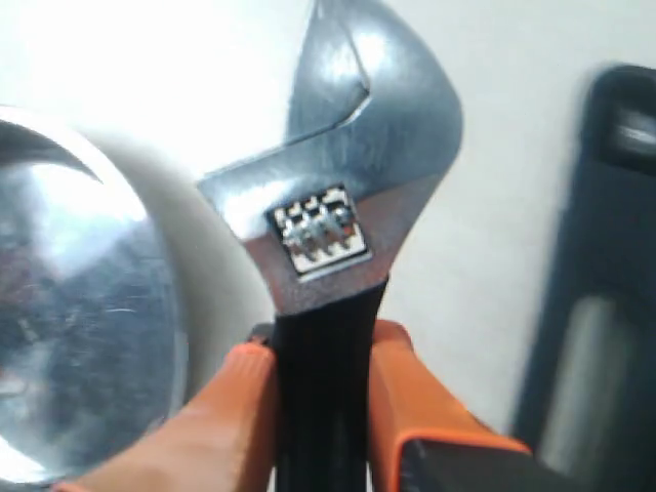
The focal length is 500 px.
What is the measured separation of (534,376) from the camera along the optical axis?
0.705 feet

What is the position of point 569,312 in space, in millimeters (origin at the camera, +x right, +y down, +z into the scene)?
(101, 36, 211)

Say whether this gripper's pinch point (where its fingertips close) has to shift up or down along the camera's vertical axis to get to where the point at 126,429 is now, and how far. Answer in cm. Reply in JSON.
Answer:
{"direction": "down", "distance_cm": 7.4}

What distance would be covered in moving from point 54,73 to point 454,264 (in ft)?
0.813

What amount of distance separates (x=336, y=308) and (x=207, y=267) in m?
0.173

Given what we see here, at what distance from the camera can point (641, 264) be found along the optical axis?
0.203 metres

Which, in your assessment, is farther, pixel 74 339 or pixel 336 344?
pixel 74 339

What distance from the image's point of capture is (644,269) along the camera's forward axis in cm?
20.2

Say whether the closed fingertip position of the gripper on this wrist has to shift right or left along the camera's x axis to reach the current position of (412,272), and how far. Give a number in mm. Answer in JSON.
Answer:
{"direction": "right", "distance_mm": 40}

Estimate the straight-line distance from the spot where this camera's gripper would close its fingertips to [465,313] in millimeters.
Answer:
123

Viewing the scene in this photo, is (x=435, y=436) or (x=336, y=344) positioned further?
(x=336, y=344)

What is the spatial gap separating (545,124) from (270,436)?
0.604 feet

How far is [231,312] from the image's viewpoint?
256 millimetres

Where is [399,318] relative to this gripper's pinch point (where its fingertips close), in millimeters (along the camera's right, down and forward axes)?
(34, 11, 114)

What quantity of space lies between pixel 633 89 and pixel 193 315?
224mm

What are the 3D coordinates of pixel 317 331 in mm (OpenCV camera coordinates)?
(-2, 21, 102)

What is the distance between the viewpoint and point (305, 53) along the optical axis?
8.9 centimetres

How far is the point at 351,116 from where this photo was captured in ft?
0.293

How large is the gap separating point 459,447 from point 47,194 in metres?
0.281

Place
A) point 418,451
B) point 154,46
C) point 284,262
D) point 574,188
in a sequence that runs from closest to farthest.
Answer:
1. point 418,451
2. point 284,262
3. point 574,188
4. point 154,46

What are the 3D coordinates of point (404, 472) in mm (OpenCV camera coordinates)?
(12, 39, 80)

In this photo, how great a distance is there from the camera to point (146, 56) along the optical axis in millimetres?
277

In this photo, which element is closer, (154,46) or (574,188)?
(574,188)

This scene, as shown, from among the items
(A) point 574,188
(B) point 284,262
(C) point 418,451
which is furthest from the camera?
(A) point 574,188

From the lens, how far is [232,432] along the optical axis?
0.239 feet

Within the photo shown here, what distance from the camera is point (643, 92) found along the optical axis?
199 mm

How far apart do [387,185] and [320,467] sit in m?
0.062
